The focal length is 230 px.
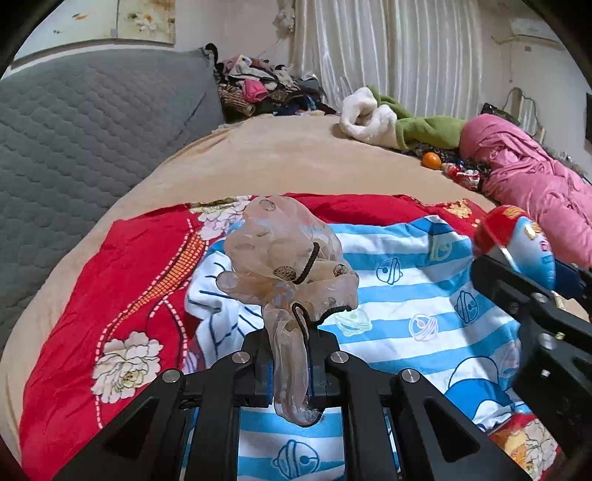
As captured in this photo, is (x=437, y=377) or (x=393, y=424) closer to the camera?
(x=393, y=424)

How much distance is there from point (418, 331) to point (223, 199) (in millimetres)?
376

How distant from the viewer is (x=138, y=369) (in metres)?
0.17

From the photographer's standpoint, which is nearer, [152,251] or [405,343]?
[405,343]

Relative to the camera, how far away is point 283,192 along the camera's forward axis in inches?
17.47

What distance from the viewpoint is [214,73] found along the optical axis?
3.671 ft

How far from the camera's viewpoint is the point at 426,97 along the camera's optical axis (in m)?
1.74

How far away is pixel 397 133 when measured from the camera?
25.99 inches

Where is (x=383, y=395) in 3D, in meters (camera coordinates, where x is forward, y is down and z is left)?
(0.063, 0.049, -0.031)

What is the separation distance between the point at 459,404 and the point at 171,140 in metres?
1.13

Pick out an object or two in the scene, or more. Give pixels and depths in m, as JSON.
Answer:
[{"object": "sheer beige scrunchie", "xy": [289, 255], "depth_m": 0.094}]

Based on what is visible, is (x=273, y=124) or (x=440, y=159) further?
(x=273, y=124)

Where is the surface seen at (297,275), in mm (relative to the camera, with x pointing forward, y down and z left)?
(93, 9, -2)

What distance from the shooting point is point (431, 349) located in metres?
0.19

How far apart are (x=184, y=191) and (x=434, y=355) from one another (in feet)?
1.81

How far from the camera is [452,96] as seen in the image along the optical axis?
5.404 ft

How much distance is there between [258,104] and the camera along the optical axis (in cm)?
130.6

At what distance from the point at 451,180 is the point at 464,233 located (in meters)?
0.38
